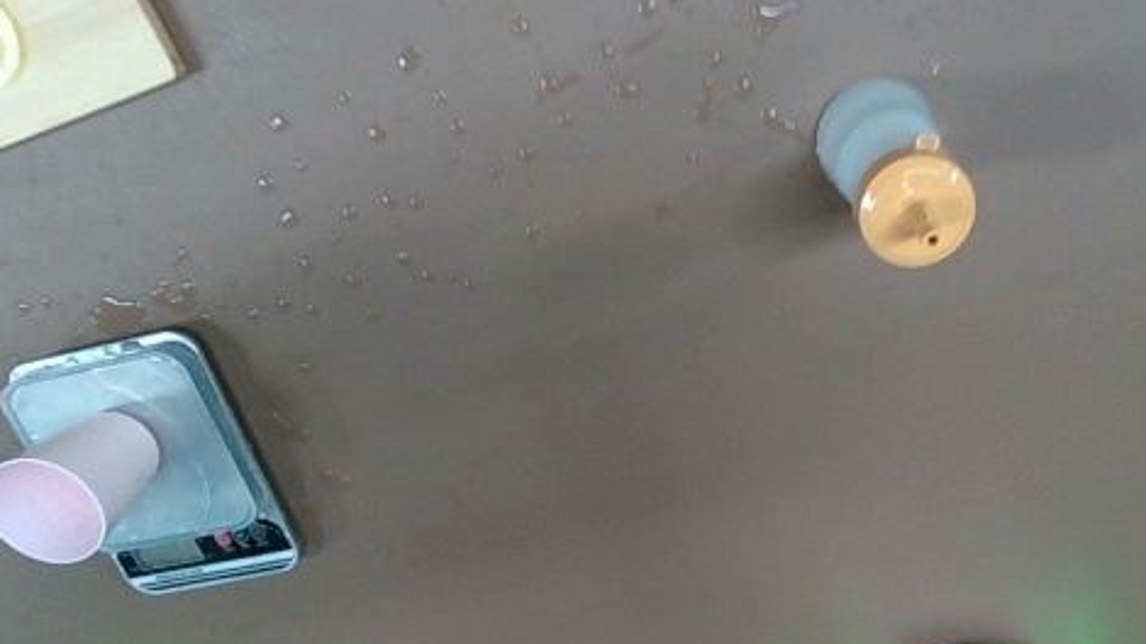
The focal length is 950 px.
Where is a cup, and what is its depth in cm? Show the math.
Position in the image: (52, 501)
Edge pixels: (49, 440), (104, 540)
Size in the image = sqrt((104 - 49)^2 + (540 - 440)^2) = 114 px
Physical size ≈ 7.1 cm
Depth = focal length * physical size / size in the image = 950 * 7.1 / 114 = 59.2 cm
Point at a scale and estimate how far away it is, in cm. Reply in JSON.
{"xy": [203, 525], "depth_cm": 68.0}
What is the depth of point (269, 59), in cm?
57.5
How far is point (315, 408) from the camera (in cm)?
67.8
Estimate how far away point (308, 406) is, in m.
0.677
